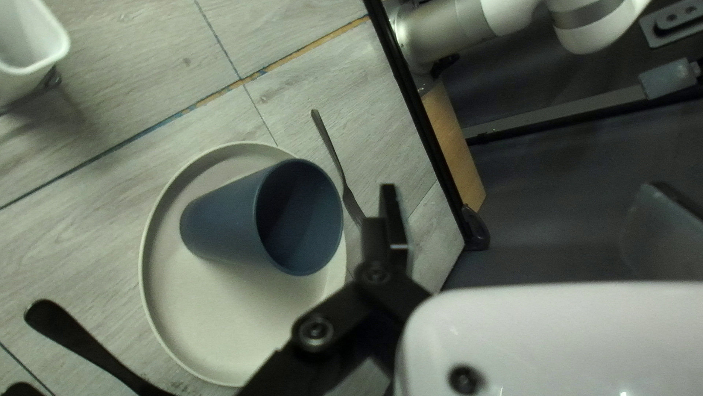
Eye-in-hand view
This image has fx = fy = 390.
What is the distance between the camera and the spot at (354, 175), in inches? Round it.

23 in.

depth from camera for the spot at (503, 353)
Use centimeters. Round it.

7 cm.

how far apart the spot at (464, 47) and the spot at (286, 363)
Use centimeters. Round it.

65 cm.

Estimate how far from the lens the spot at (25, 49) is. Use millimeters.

272 mm.

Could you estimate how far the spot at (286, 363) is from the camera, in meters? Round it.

0.09 m.

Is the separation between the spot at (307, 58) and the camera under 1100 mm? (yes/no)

Yes.

